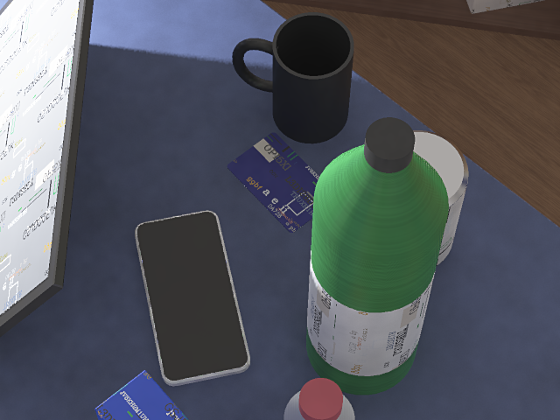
In the depth comparison of the bottle seen at column 373, row 259 and the card seen at column 278, row 180, the closer one is the bottle.
In the depth comparison of pixel column 476, row 152 and the mug seen at column 298, row 94, the closer one is the mug seen at column 298, row 94.
In the depth comparison of pixel column 380, row 85 and pixel column 260, row 191, the closer one is pixel column 260, row 191.
In the depth comparison of pixel column 527, row 116 and the phone seen at column 192, row 298, the closer one is the phone seen at column 192, row 298.
The vector from the mug seen at column 298, row 94 to the card seen at column 278, row 180 has a length of 8.4 centimetres.
